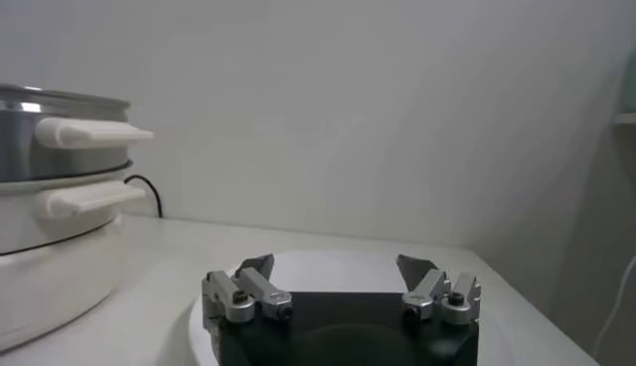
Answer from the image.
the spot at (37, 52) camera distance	0.638 metres
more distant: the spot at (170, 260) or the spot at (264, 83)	the spot at (264, 83)
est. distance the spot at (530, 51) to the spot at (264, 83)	0.469 metres
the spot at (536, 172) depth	0.603 metres
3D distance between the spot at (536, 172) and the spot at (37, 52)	0.979 metres
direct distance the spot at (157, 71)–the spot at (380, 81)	0.420 metres
